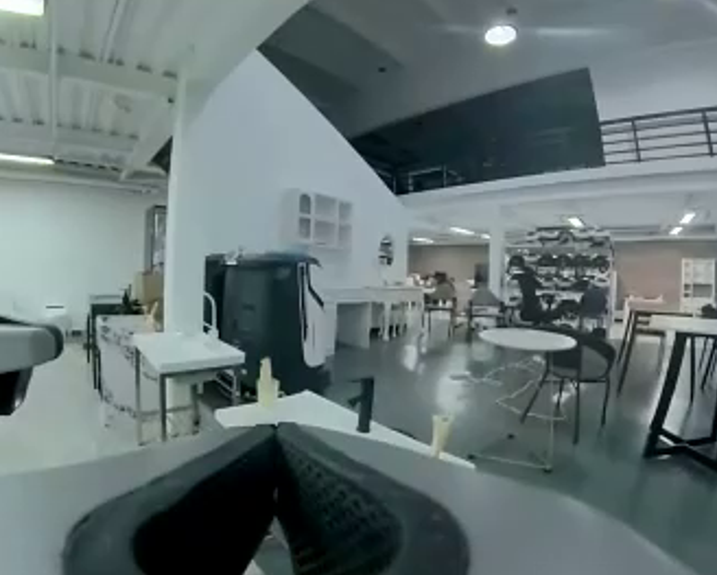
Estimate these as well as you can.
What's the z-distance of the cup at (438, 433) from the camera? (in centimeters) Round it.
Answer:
about 69cm
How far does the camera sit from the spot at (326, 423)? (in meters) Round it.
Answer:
about 1.11m
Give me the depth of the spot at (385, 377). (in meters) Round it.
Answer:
about 3.20m
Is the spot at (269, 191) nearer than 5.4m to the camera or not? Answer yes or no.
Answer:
yes
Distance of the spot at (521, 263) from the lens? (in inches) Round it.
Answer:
about 251in
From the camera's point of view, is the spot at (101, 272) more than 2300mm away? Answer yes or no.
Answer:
yes
